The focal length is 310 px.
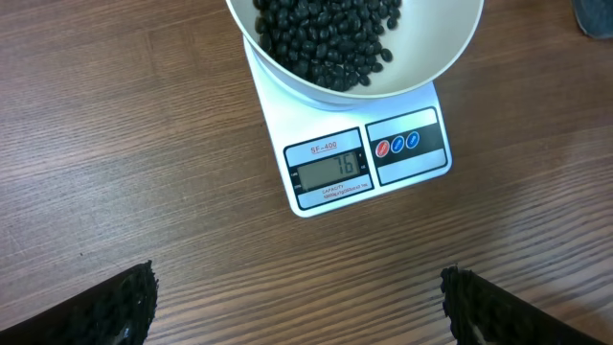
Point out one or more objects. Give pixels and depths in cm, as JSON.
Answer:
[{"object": "display", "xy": [329, 172], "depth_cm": 26.3}]

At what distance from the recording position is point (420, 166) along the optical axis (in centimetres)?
27.5

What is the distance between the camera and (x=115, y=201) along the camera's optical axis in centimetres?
25.8

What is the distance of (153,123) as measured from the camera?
26.6 centimetres

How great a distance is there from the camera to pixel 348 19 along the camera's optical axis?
229 millimetres

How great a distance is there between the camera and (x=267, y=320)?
0.268m

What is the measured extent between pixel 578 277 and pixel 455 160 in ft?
0.571

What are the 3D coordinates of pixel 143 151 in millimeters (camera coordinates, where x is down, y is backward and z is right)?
(-18, -263, -140)

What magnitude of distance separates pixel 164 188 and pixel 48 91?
125 millimetres

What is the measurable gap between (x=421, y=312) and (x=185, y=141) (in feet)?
0.865

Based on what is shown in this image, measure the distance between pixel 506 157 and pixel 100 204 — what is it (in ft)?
1.231

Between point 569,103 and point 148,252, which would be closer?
point 148,252

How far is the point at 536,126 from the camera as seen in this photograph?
31.2 centimetres

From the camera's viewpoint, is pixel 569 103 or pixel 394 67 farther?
pixel 569 103

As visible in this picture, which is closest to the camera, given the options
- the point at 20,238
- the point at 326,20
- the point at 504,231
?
the point at 326,20

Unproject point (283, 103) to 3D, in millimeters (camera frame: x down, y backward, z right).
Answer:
(-58, -257, -19)

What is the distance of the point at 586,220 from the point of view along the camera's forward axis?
313 millimetres

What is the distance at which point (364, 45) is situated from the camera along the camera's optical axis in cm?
23.3
